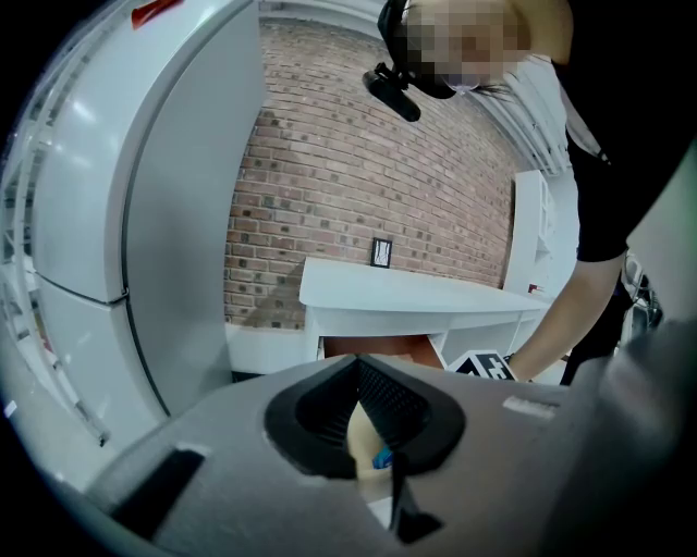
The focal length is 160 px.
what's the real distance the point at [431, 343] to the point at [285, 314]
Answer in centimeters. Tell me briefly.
68.3 centimetres
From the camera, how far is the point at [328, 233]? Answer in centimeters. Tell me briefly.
Around 78.0 centimetres.
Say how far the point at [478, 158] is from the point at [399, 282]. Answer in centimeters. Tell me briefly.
141.6 centimetres
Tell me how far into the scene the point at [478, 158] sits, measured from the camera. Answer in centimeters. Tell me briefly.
98.4 centimetres.
